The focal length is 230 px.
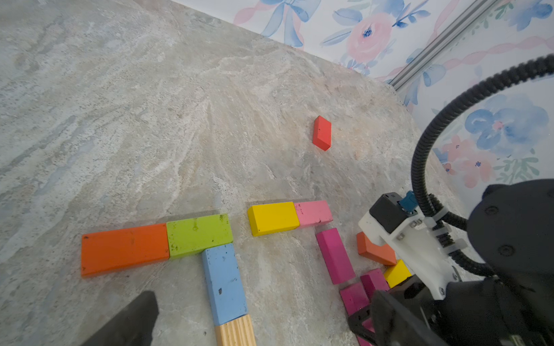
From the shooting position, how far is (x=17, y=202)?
0.161m

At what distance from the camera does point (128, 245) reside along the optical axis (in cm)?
17.3

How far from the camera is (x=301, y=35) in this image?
0.534m

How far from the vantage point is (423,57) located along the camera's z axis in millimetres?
693

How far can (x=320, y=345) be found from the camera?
0.231m

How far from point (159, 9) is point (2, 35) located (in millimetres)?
197

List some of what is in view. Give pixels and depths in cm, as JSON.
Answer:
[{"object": "blue block", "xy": [225, 284], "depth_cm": 19.7}, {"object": "yellow block", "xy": [273, 217], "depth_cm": 25.5}, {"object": "green block", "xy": [198, 234], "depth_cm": 20.4}, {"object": "orange block", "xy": [125, 249], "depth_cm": 17.1}, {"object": "pink block", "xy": [313, 212], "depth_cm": 29.2}]

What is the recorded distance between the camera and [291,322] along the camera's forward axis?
226 millimetres

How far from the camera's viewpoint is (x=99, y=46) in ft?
0.846

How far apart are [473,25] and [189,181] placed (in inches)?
32.05

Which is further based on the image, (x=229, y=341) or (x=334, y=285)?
(x=334, y=285)

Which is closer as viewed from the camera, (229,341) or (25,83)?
(229,341)

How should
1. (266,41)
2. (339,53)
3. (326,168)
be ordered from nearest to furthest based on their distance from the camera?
(326,168) → (266,41) → (339,53)

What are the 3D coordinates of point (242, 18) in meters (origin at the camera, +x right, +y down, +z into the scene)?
(-0.073, -0.298, 0.458)

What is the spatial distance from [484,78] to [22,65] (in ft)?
2.916

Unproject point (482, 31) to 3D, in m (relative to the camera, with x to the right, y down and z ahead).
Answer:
(0.531, -0.344, 0.611)

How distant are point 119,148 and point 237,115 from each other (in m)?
0.155

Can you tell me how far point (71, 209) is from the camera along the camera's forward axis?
176 mm
